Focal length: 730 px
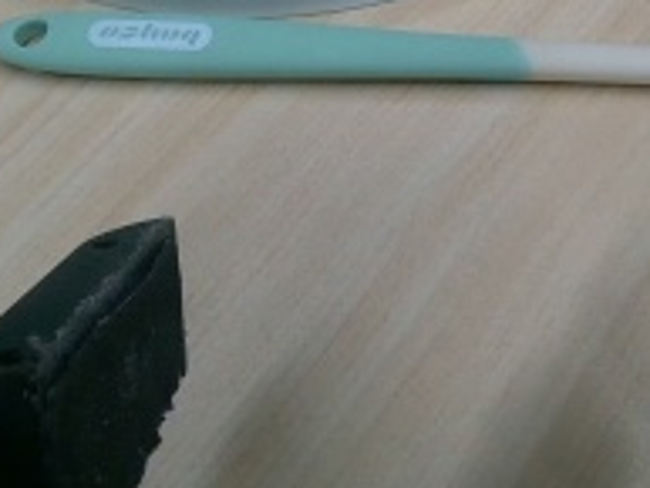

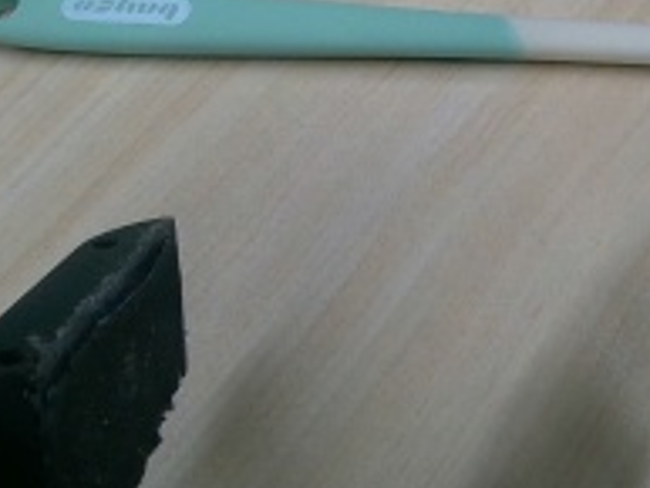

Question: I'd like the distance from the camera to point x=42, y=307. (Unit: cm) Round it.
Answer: 7 cm

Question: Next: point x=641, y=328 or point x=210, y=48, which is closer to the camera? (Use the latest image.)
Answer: point x=641, y=328

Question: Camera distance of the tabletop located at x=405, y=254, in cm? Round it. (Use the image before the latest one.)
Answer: 13 cm

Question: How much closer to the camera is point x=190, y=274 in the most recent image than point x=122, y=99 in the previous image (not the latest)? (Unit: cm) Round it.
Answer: 2 cm

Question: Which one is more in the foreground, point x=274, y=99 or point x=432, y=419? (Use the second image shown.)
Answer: point x=432, y=419

